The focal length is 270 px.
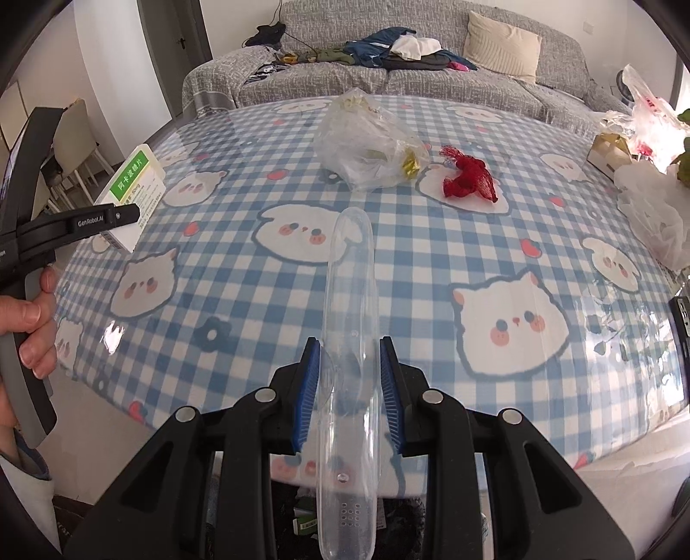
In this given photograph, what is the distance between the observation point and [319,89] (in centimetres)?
82.6

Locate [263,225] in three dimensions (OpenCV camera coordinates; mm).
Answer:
(-84, -52, 239)

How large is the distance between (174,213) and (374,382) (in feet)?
0.999

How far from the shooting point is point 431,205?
0.788ft

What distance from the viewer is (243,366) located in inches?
6.48

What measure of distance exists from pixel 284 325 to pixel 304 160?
0.710 ft

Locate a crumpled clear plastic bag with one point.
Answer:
[367, 147]

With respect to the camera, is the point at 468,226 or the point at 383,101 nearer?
the point at 468,226

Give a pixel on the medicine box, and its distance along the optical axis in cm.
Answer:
(134, 190), 18.3 cm

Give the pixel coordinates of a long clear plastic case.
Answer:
(352,302)

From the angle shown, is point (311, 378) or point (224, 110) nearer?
point (311, 378)

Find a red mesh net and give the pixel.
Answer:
(468, 175)

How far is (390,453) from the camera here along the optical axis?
0.129 metres

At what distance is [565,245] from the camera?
205 millimetres

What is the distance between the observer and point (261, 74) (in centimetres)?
88.4

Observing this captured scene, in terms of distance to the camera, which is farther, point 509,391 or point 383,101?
point 383,101

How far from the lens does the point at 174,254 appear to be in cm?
23.0

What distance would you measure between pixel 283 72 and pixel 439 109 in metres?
0.925

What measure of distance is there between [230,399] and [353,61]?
122.9 cm

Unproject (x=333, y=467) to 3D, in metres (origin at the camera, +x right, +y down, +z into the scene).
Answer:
(-0.009, 0.087, 0.102)

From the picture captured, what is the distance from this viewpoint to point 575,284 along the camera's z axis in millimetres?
180

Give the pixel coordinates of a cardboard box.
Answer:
[610,149]
